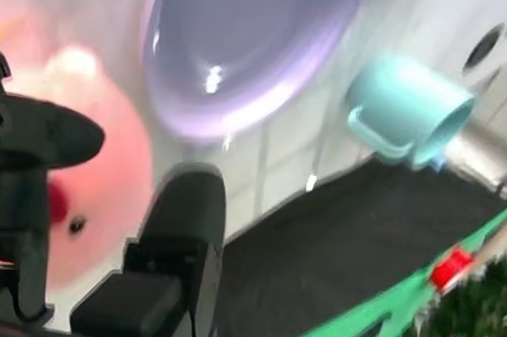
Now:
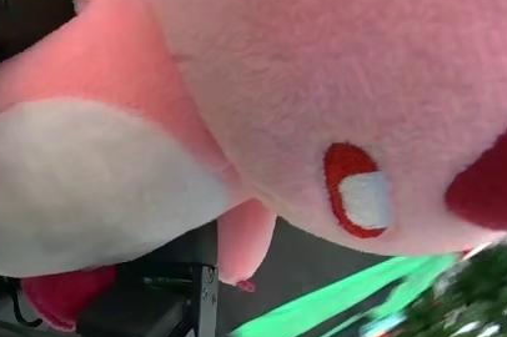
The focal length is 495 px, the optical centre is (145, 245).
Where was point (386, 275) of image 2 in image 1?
[373, 310]
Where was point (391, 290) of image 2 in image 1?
[378, 325]
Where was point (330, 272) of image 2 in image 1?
[326, 310]
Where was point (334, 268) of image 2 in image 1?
[328, 306]
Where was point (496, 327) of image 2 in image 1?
out of view
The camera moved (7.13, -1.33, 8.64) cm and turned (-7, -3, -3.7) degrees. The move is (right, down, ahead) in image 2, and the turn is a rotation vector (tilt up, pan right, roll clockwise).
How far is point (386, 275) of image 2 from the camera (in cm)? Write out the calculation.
Same point in image 1: (373, 310)
Lens distortion: small
With the camera's turn undone = (373, 310) rotated by (7, 3, 3.7) degrees = (400, 266)
Shift in x = 400 - 386 = 14 px
Pixels from centre = 400 - 145 = 255 px
Depth = (focal length * move right - pixels from centre * move ahead) / shift = (495 * 7.13 - 255 * 8.64) / 14 = (3529.35 - 2203.2) / 14 = 1326.15 / 14 = 94.7 cm
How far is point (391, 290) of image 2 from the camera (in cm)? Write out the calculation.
Same point in image 1: (378, 325)
Lens distortion: small
With the camera's turn undone = (378, 325) rotated by (7, 3, 3.7) degrees = (403, 281)
Shift in x = 403 - 391 = 12 px
Pixels from centre = 403 - 145 = 258 px
Depth = (focal length * move right - pixels from centre * move ahead) / shift = (495 * 7.13 - 258 * 8.64) / 12 = (3529.35 - 2229.12) / 12 = 1300.23 / 12 = 108.4 cm
